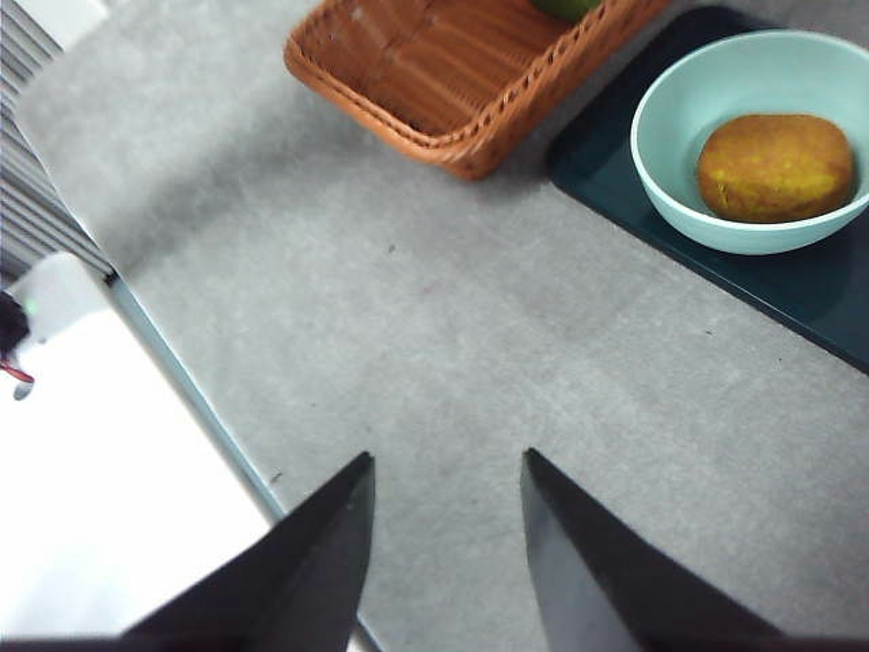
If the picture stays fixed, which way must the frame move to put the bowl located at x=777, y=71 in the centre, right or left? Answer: Right
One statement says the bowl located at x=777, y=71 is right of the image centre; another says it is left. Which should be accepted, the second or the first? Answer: The first
